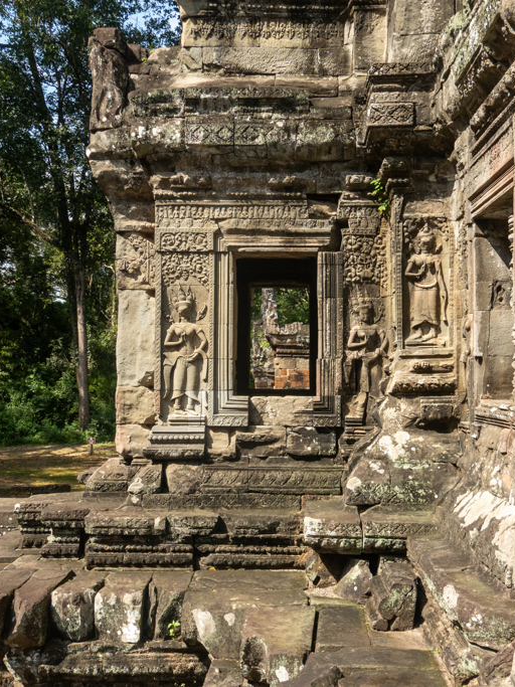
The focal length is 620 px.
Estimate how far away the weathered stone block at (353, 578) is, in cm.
444.1
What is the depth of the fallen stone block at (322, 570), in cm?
462.9
